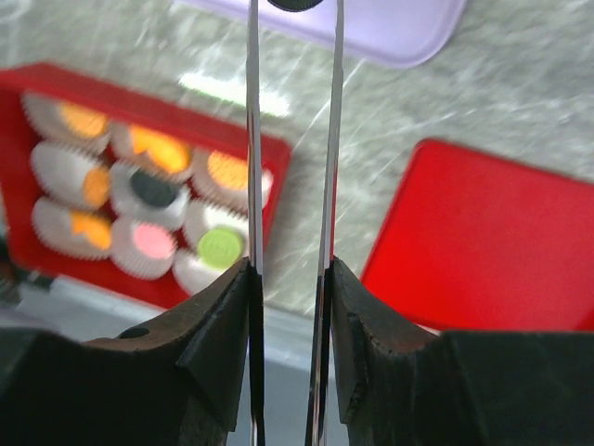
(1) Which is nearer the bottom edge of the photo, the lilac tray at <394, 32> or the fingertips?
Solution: The fingertips are nearer the bottom of the photo than the lilac tray at <394, 32>.
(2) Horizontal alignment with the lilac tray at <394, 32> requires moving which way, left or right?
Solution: I'm going with right.
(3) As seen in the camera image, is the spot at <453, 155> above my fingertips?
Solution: Yes.
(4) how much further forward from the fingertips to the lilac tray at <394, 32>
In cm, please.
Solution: About 19.8 centimetres along the axis.
